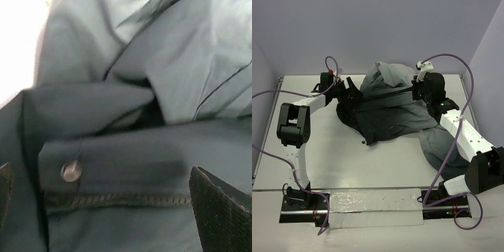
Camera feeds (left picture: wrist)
Q1. distance from fingertips to the snaps at <70, 171> (millimeters)? Reply in plain English.
A1. The snaps at <70, 171> lies roughly 14 millimetres from the fingertips.

Q2. In the left-right direction, how far is the hem at <129, 246> from the fingers (millimeters)? Reply in plain English.
A2. Lining my fingers up with the hem at <129, 246> takes a sideways move of 16 millimetres right.

